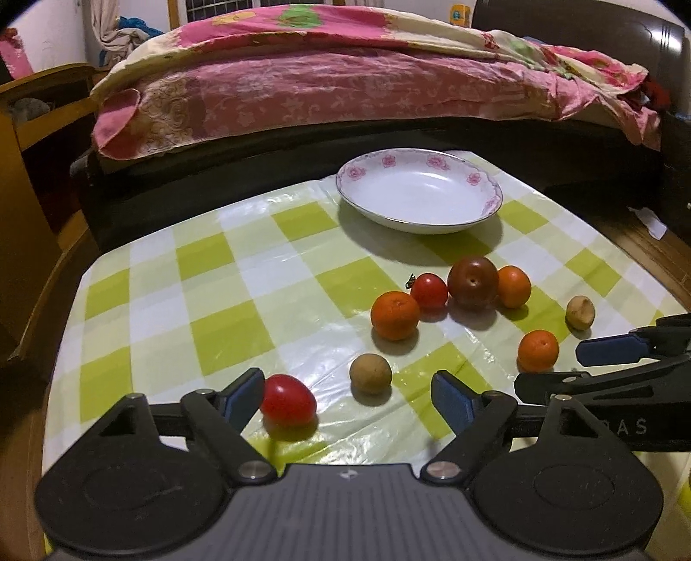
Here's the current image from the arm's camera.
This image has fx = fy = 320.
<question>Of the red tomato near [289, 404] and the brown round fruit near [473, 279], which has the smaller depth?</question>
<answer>The red tomato.</answer>
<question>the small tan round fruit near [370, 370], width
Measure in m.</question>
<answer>About 0.025 m.</answer>
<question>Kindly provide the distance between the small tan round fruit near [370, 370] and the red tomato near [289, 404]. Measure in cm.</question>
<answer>About 5.2 cm.</answer>
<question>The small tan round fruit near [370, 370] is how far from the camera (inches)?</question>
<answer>About 7.4 in.</answer>
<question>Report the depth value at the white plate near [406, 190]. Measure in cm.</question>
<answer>About 36.7 cm.</answer>
